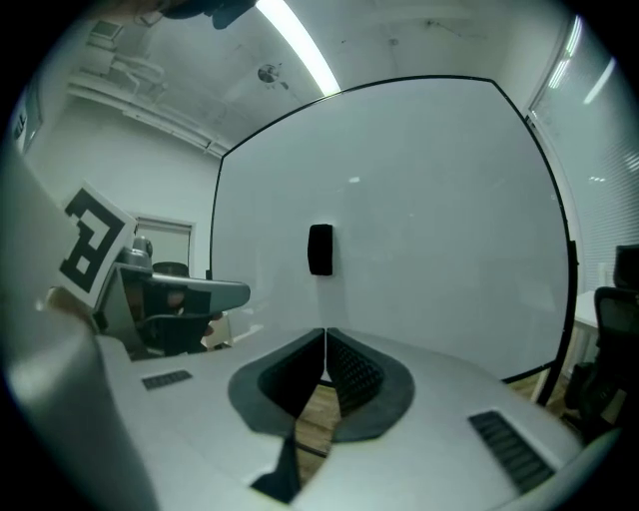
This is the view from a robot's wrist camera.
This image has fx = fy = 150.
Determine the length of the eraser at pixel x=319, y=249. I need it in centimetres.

11.1

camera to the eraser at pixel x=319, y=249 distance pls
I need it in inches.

12.5

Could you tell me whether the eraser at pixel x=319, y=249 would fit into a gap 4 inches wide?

Yes

